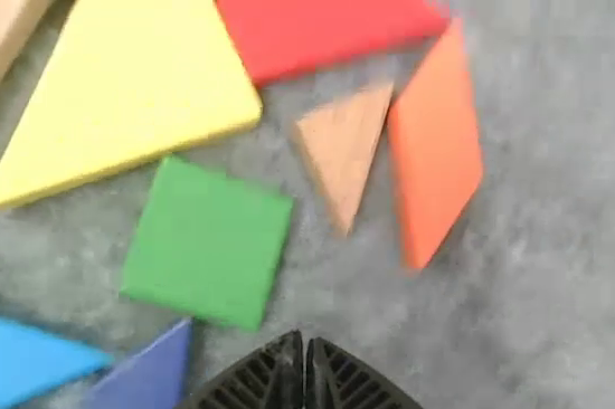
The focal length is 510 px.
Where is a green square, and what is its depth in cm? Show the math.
Pixel: (208, 243)
Endpoints: (139, 223), (277, 268)
Apparent span = √((277 − 139)² + (268 − 223)²) = 145 px
Real span ≈ 3.5 cm
Distance = focal length × real span ÷ apparent span = 510 × 3.5 ÷ 145 = 12.3 cm
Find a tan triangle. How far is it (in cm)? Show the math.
Pixel: (343, 152)
Endpoints: (293, 135), (373, 159)
Apparent span = √((373 − 293)² + (159 − 135)²) = 84 px
Real span ≈ 2.5 cm
Distance = focal length × real span ÷ apparent span = 510 × 2.5 ÷ 84 = 15.2 cm
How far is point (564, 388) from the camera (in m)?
0.168
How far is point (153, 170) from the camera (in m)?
0.131
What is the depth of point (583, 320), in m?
0.172
